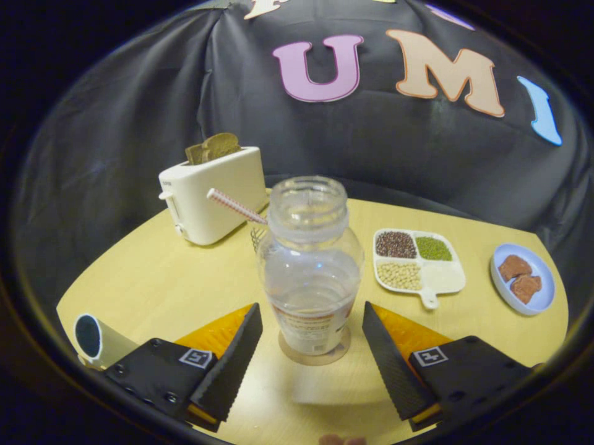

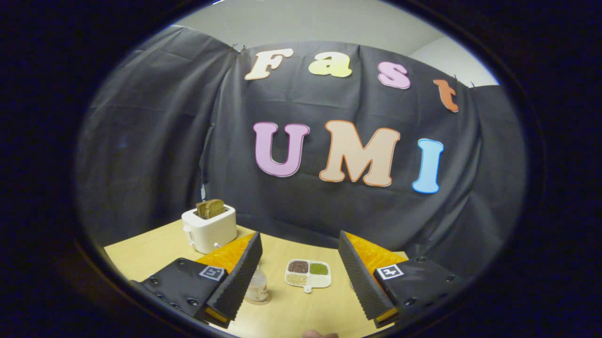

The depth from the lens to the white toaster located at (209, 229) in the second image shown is forty-one centimetres.
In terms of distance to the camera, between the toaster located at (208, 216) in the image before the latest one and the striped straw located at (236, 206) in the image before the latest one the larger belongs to the toaster.
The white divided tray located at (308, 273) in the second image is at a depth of forty centimetres.
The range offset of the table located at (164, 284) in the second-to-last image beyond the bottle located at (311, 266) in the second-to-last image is twenty centimetres.
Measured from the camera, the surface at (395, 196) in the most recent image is sixty centimetres away.
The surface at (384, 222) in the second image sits sixty-three centimetres from the camera.
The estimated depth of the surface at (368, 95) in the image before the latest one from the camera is forty-four centimetres.
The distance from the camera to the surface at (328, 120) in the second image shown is sixty-seven centimetres.
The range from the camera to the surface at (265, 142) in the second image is seventy-eight centimetres.
